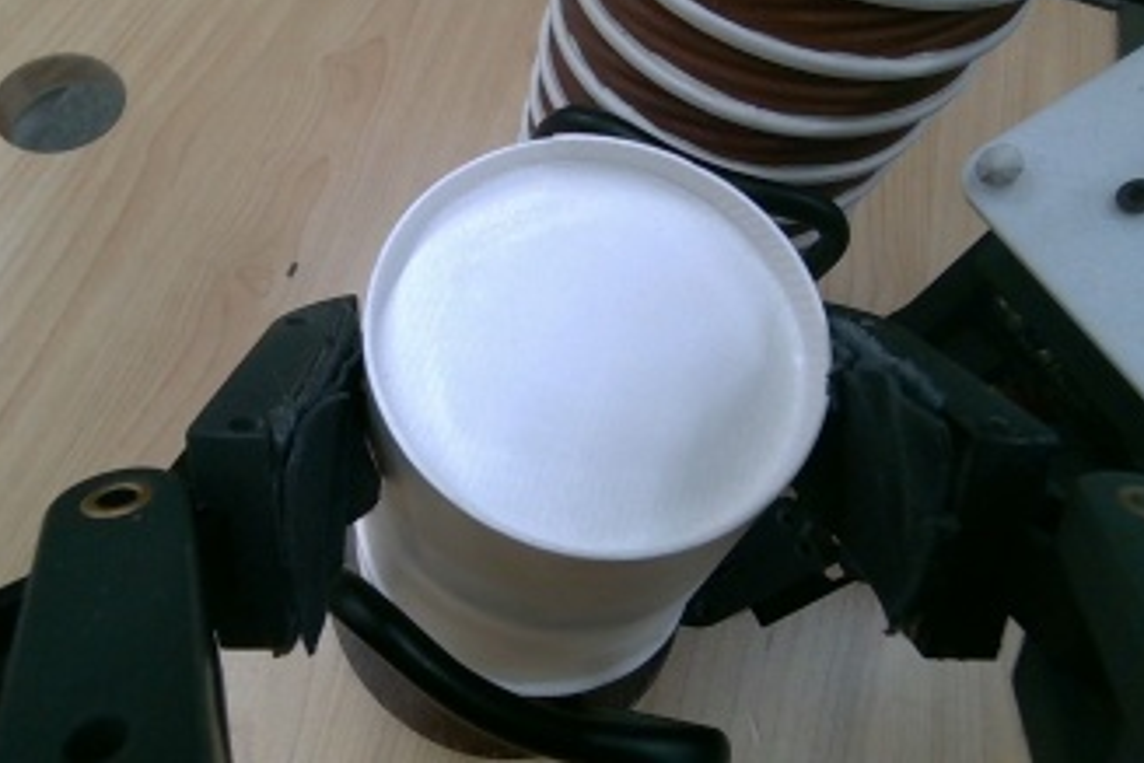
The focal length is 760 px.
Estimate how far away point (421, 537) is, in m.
0.096
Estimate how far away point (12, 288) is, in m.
0.261
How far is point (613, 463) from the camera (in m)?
0.086
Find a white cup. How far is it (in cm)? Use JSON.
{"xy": [599, 341], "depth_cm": 9.2}
